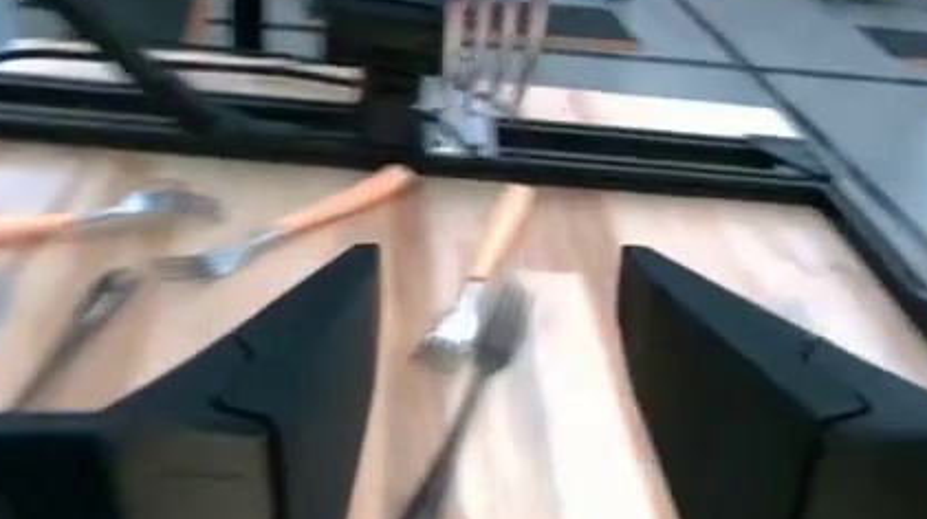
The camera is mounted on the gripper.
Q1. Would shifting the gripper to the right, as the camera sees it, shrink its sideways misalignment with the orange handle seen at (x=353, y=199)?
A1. no

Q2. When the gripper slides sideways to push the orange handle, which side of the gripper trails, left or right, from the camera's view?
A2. right

